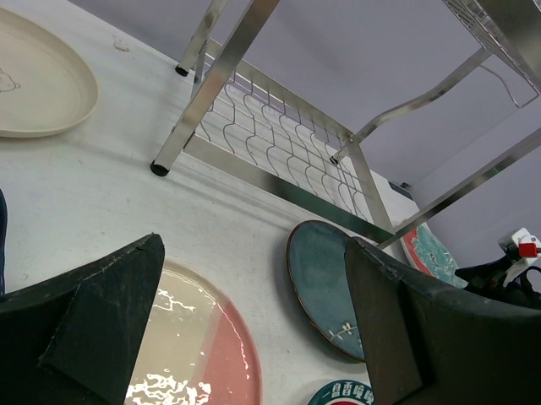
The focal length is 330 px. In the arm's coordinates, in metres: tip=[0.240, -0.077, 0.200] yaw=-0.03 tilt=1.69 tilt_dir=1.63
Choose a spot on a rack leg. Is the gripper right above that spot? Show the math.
Rack leg: pixel (254, 18)
Spot straight below the gripper: (108, 373)
Offset right in the image ~ -0.028 m (measured in the arm's xy plane; from this camera angle, the point appears right of the landing spot)
Offset up in the image ~ 0.231 m
Image right, in the arm's axes = (cos(yaw), sin(yaw)) = (cos(-0.03), sin(-0.03)) = (1.000, -0.030)
Image up, in the arm's axes = (-sin(yaw), cos(yaw)) = (0.030, 1.000)
Move = offset right * image right + offset up * image up = -0.028 * (1.000, -0.030) + 0.231 * (0.030, 1.000) = (-0.021, 0.232) m
Goal = tip + move = (0.240, -0.077) + (-0.021, 0.232) = (0.219, 0.155) m
Distance to move = sqrt((-0.021)**2 + 0.232**2) = 0.233 m
Lined up (within 0.02 m)? 0.233 >= 0.02, so no
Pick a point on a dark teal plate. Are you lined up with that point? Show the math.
Dark teal plate: pixel (316, 245)
Spot straight below the gripper: (108, 373)
Offset right in the image ~ 0.224 m
Offset up in the image ~ 0.231 m
Image right, in the arm's axes = (cos(yaw), sin(yaw)) = (cos(-0.03), sin(-0.03)) = (1.000, -0.030)
Image up, in the arm's axes = (-sin(yaw), cos(yaw)) = (0.030, 1.000)
Move = offset right * image right + offset up * image up = 0.224 * (1.000, -0.030) + 0.231 * (0.030, 1.000) = (0.231, 0.224) m
Goal = tip + move = (0.240, -0.077) + (0.231, 0.224) = (0.471, 0.147) m
Distance to move = sqrt(0.231**2 + 0.224**2) = 0.322 m
Lined up (within 0.02 m)? 0.322 >= 0.02, so no
